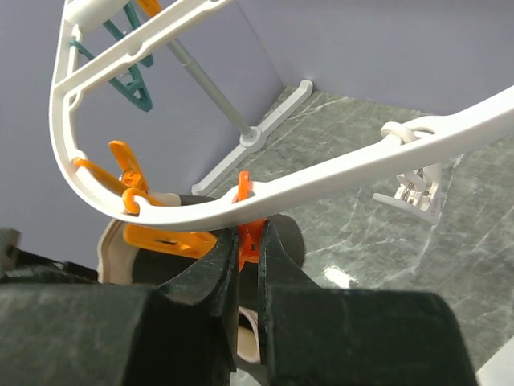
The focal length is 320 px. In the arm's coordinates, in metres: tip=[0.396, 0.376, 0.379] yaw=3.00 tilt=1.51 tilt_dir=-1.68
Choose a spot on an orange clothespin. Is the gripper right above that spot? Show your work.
Orange clothespin: at (249, 229)
Spot straight below the gripper: (251, 230)
Offset right in the image ≈ 0.006 m
Offset up in the image ≈ -0.006 m
Image right, in the arm's axes = (cos(yaw), sin(yaw)) = (cos(3.00), sin(3.00)) = (-0.990, 0.141)
Image up, in the arm's axes = (-sin(yaw), cos(yaw)) = (-0.141, -0.990)
Move = offset right × image right + offset up × image up = 0.006 × (-0.990, 0.141) + (-0.006) × (-0.141, -0.990) = (-0.005, 0.007) m
Target = tip + move = (0.396, 0.376) + (-0.005, 0.007) = (0.391, 0.383) m
Distance to move = √((-0.005)² + 0.007²) = 0.009 m
Lined up (within 0.02 m)? 0.009 < 0.02, so yes
